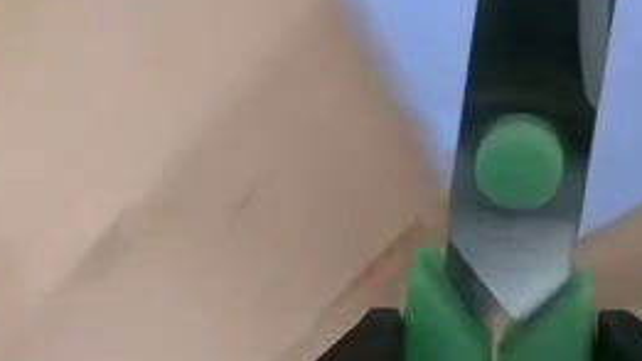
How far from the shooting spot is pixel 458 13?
0.155 meters

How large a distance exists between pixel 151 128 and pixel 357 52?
0.046 m

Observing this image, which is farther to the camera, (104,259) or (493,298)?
(104,259)

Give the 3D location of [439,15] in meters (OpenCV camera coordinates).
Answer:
(0.023, -0.032, 0.156)

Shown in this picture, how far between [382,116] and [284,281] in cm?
4.1

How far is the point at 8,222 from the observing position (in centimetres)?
18.1

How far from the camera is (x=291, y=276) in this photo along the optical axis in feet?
0.568

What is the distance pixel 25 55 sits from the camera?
0.175m

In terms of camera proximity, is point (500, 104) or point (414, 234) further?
point (414, 234)

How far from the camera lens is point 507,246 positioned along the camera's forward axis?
9.8 centimetres

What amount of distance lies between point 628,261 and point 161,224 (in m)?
0.100

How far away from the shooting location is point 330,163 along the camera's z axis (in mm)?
168

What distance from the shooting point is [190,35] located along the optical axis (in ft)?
0.555

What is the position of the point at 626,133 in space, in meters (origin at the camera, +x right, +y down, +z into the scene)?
(0.060, -0.009, 0.151)

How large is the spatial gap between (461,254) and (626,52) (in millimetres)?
73

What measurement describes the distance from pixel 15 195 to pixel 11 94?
0.021 metres

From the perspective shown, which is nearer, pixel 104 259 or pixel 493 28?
pixel 493 28

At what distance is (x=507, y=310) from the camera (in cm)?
9.9

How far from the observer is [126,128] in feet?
0.570

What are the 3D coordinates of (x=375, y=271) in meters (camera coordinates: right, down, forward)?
(0.012, 0.019, 0.169)

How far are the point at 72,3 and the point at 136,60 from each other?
17 mm
